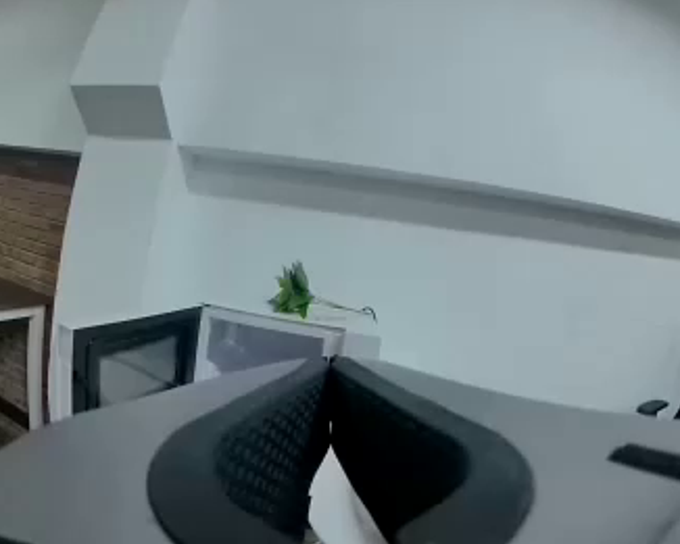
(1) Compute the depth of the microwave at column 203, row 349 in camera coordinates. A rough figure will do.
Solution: 70 centimeters
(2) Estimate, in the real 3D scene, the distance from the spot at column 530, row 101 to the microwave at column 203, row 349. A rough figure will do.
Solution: 138 centimeters
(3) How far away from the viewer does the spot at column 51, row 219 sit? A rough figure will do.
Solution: 113 centimeters
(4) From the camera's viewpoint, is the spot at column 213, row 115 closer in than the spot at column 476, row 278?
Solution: yep
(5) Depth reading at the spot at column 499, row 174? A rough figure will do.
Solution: 100 centimeters
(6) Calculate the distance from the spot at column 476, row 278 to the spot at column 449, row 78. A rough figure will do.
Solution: 78 centimeters
